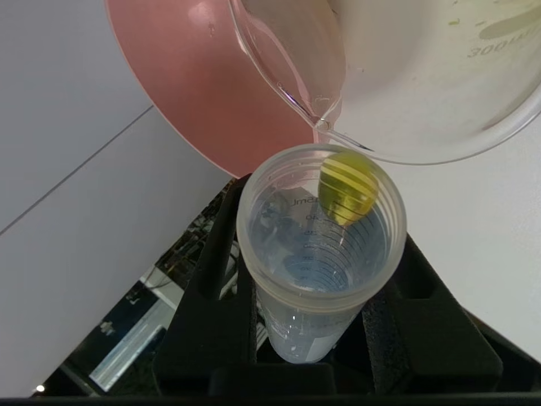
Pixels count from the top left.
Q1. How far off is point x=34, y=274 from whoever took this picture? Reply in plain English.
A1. About 406 mm from the camera.

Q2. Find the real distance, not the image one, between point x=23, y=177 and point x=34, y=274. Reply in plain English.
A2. That's roughly 145 mm.

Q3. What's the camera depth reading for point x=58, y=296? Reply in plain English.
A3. I'd estimate 478 mm.

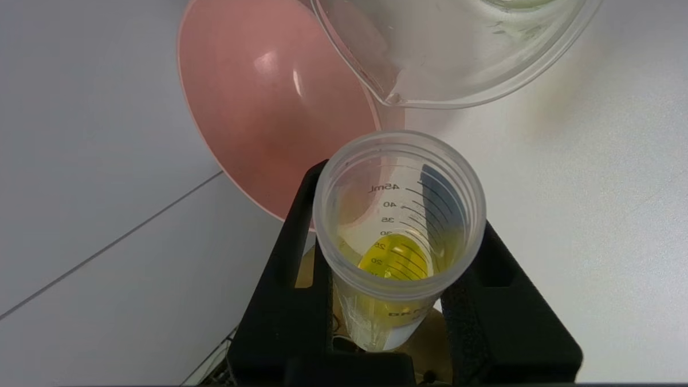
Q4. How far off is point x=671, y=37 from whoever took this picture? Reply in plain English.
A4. About 151 mm from the camera.

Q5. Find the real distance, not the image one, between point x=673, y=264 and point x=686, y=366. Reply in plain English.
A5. That's roughly 83 mm.

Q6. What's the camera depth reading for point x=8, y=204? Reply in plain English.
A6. I'd estimate 248 mm.

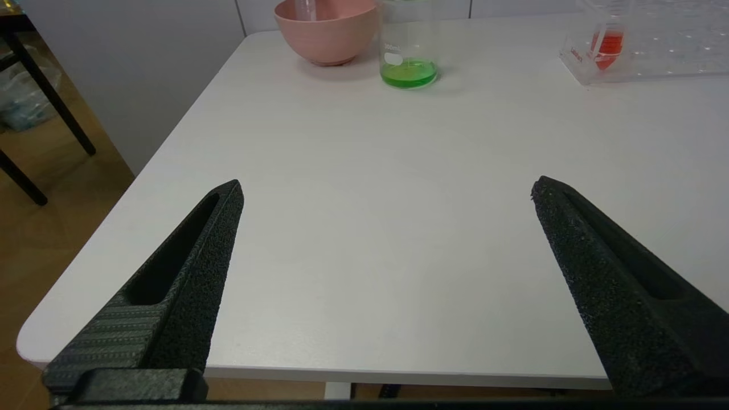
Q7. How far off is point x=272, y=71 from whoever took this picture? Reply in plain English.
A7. About 518 mm from the camera.

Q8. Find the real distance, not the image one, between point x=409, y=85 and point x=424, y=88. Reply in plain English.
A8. That's roughly 19 mm.

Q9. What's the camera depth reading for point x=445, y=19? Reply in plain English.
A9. I'd estimate 620 mm.

